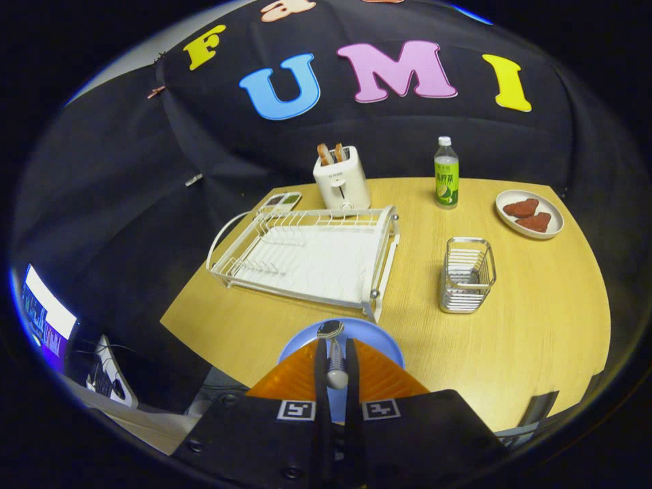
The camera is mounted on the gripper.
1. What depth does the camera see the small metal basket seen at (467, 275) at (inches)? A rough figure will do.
14
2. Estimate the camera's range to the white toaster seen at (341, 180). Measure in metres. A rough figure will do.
0.53
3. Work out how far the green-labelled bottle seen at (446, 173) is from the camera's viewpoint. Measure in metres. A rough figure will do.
0.46
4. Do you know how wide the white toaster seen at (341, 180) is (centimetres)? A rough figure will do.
12
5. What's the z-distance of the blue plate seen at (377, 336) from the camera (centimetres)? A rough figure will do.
34
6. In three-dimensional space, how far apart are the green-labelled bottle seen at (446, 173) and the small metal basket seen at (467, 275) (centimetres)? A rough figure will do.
29
